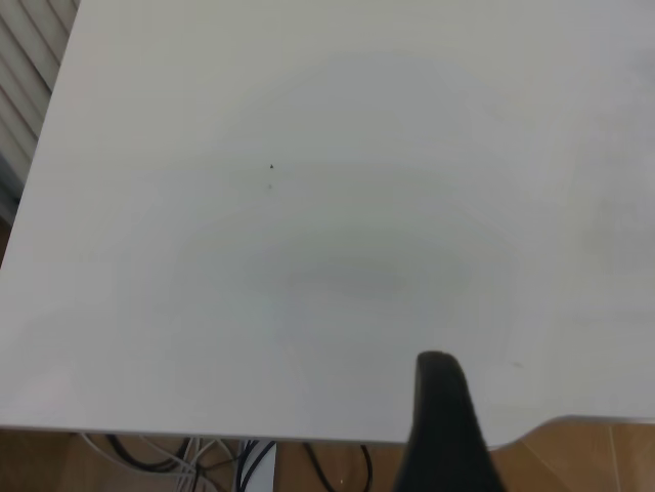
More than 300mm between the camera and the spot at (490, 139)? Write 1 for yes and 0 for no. 1
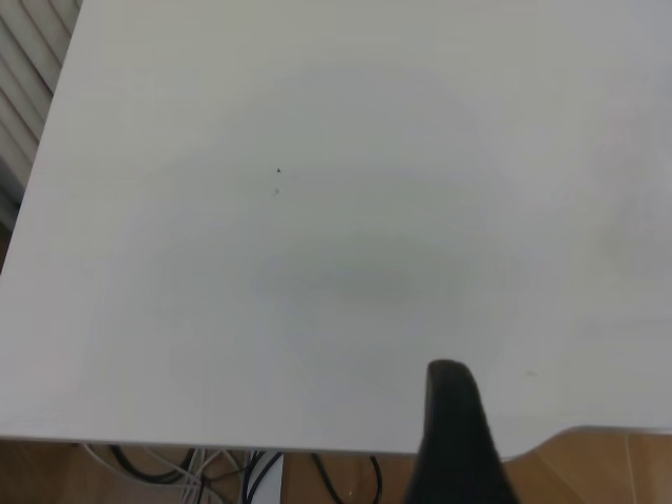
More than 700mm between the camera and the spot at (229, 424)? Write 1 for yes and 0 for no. 0
